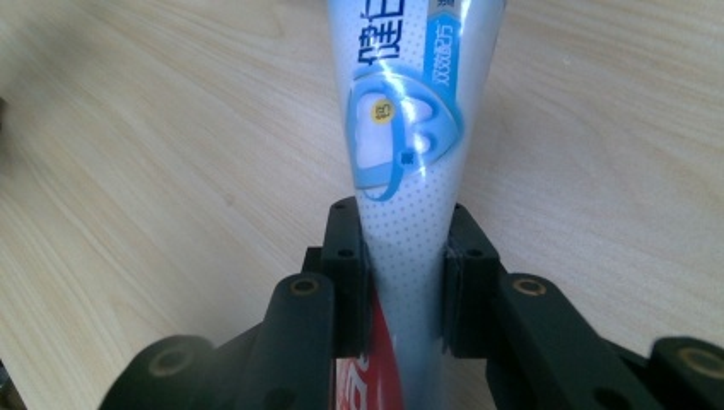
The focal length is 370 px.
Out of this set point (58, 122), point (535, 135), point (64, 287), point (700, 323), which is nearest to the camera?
point (700, 323)

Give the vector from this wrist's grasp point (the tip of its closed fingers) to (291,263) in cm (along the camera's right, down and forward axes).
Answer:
(-4.0, 2.0, 5.2)

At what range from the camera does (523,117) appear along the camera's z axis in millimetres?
149

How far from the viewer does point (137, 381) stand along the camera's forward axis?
0.167 ft

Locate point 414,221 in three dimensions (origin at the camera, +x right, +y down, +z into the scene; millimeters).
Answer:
(11, 4, 79)

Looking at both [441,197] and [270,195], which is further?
[270,195]

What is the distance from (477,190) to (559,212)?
3.0cm

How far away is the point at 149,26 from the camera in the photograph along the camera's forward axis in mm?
241

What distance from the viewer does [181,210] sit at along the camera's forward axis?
7.56 inches

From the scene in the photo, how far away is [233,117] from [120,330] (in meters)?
0.12

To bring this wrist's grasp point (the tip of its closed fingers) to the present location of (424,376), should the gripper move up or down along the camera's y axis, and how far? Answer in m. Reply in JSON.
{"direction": "down", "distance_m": 0.033}

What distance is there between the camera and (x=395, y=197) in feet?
0.26

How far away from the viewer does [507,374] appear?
67mm

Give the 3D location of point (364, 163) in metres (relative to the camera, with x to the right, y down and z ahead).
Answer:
(0.001, -0.009, 0.079)

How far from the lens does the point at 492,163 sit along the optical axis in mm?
148

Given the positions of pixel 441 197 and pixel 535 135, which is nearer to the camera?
pixel 441 197

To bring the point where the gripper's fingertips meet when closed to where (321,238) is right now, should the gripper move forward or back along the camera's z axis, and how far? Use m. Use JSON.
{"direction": "forward", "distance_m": 0.050}

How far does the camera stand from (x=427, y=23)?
70 millimetres

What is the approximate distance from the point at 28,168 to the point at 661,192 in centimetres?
34.9

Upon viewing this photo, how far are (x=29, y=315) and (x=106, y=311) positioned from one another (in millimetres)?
59

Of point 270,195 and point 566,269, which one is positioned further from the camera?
point 270,195

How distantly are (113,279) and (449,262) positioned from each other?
0.630 ft

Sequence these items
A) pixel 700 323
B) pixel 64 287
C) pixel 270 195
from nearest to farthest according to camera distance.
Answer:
pixel 700 323
pixel 270 195
pixel 64 287

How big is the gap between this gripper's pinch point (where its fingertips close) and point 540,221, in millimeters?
63

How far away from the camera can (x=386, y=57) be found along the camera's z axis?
73 millimetres

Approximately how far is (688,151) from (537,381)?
124 mm

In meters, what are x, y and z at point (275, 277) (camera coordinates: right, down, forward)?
(-0.038, 0.032, 0.165)
